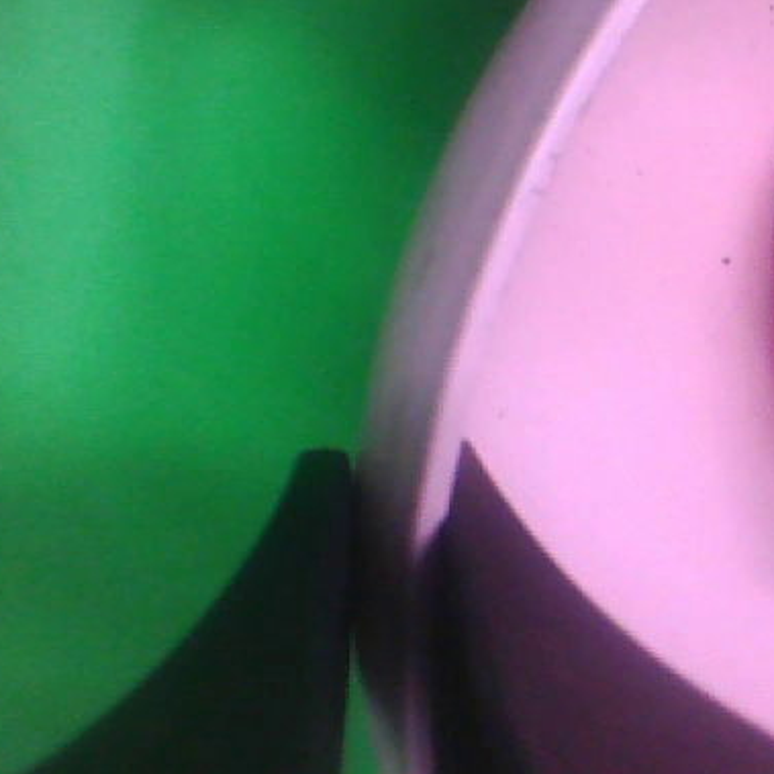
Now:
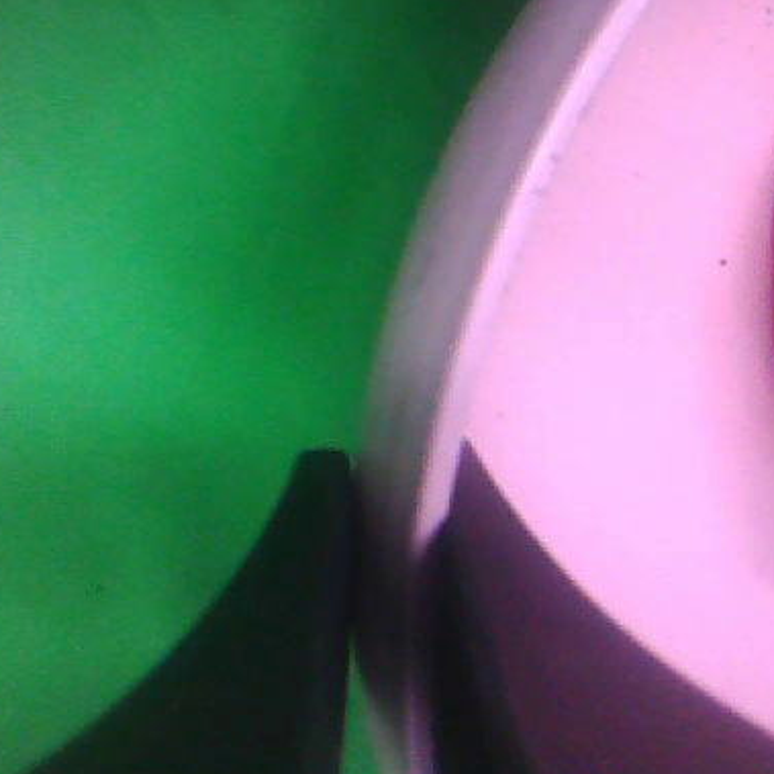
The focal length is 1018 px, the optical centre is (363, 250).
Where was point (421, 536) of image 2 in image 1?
on the gripper
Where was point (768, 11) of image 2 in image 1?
moved
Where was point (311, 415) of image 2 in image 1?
hidden
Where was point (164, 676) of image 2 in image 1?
on the gripper
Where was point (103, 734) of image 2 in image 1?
on the gripper
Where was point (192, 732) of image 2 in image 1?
on the gripper
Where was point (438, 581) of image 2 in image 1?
on the gripper
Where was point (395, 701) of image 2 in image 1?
on the gripper
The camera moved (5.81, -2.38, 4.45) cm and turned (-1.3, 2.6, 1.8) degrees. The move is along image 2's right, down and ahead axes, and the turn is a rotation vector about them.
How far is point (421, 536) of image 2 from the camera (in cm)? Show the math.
Match in image 1: it moves with the camera, so can't triangulate
Depth by eye ≈ 9.3 cm
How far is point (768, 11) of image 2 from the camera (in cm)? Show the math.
Match in image 1: it moved, so can't triangulate
Depth by eye ≈ 13.0 cm
